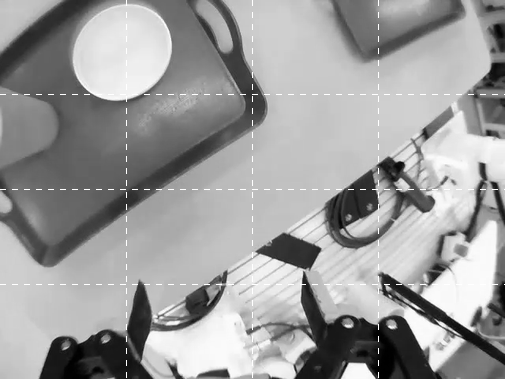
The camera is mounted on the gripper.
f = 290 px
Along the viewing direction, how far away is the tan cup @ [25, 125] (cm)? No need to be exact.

Approx. 20 centimeters

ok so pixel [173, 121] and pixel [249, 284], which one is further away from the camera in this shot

Pixel [249, 284]

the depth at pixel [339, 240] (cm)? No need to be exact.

Approx. 63 centimeters

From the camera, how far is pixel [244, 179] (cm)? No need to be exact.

Approx. 40 centimeters

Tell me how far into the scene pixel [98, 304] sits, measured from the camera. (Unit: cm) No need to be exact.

Approx. 38 centimeters

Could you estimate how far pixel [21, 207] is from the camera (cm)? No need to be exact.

Approx. 31 centimeters

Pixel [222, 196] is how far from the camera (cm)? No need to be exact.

Approx. 39 centimeters

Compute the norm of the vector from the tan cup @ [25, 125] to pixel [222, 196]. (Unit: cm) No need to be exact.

Approx. 27 centimeters

